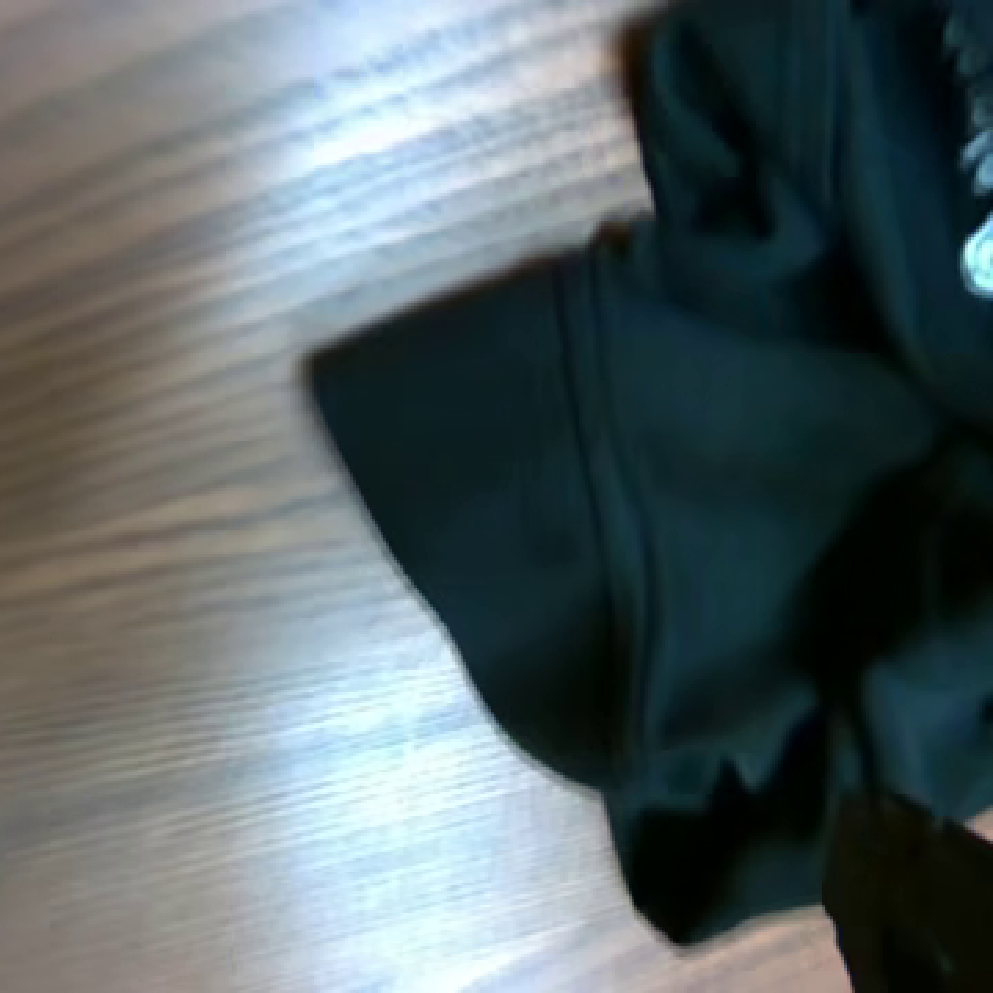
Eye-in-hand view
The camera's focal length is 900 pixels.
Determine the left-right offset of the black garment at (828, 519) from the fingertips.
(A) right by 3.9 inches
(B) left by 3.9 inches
A
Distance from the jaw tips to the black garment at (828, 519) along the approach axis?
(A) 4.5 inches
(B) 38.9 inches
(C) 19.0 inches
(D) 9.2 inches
A
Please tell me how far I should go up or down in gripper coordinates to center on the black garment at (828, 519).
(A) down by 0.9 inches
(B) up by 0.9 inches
A
